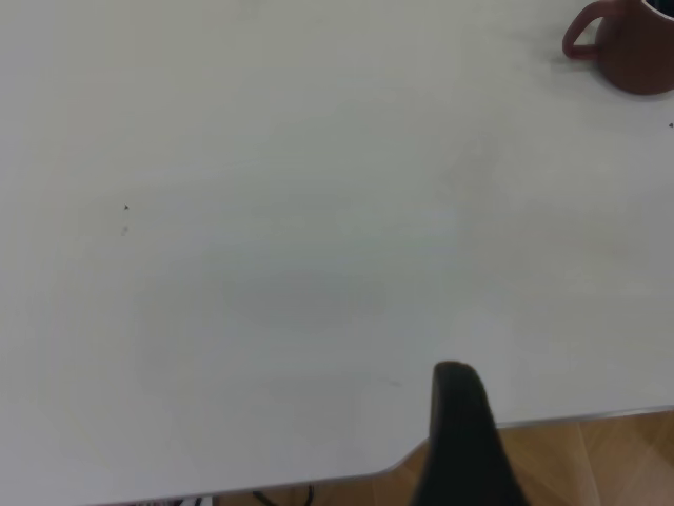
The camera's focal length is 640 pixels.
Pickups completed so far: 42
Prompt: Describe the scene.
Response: A mostly bare white tabletop fills the view, with a few small dark marks on it and a reddish-brown mug at the top right. A wooden floor shows below the table's edge, and a blurry dark gripper finger reaches in from the bottom.

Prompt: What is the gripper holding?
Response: Nothing that can be seen

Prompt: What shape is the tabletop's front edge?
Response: It is mostly straight, with a curved step near the dark finger at the bottom.

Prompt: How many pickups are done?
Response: 42 pickups

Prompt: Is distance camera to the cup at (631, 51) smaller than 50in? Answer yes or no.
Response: yes

